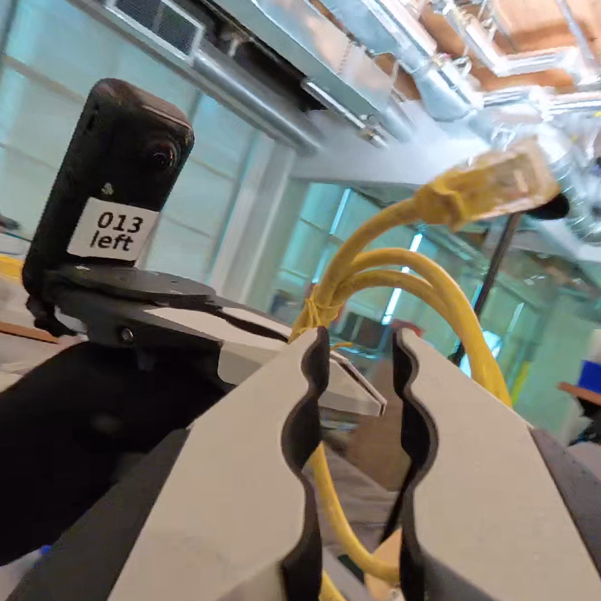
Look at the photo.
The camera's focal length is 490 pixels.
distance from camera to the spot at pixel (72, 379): 8.7 in
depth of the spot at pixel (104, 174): 9.4 in
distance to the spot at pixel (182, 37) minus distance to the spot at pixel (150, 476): 176.1 in
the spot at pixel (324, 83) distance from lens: 161.3 in
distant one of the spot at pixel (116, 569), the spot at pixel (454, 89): the spot at pixel (454, 89)
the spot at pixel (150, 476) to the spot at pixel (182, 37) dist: 197.2 in
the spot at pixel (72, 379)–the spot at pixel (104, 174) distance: 3.5 in
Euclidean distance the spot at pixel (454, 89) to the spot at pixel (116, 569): 151.0 in
